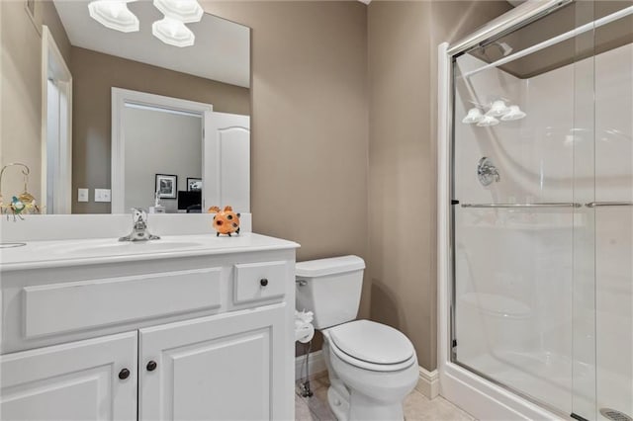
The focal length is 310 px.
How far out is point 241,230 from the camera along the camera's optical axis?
1607 mm

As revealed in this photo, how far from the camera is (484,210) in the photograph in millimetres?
1827

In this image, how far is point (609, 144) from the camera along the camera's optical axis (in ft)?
5.49

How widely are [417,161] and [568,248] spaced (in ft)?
3.17

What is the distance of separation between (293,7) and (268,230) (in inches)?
51.3

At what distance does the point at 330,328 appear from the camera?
5.16ft

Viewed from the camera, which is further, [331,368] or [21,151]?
[331,368]

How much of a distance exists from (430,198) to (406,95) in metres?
0.63

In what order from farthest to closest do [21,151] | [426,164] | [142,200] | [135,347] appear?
[426,164] > [142,200] > [21,151] > [135,347]

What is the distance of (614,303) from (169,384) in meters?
2.18

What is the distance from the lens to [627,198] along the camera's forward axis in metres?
1.64

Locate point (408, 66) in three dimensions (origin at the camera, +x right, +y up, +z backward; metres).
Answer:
(0.54, 0.84, -1.80)

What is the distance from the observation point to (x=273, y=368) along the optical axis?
111 cm

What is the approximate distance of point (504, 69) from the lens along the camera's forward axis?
189 cm

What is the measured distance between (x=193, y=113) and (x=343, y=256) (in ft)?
3.85

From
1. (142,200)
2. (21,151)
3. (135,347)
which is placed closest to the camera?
(135,347)

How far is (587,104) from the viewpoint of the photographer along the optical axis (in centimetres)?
162

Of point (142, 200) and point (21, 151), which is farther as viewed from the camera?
point (142, 200)

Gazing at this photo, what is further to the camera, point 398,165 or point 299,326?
point 398,165

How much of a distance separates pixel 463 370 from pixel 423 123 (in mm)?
1337

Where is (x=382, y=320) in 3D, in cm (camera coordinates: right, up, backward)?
(42, -71, -197)

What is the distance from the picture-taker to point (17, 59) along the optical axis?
112cm

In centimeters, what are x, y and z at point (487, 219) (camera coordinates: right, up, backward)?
(102, -6, -184)
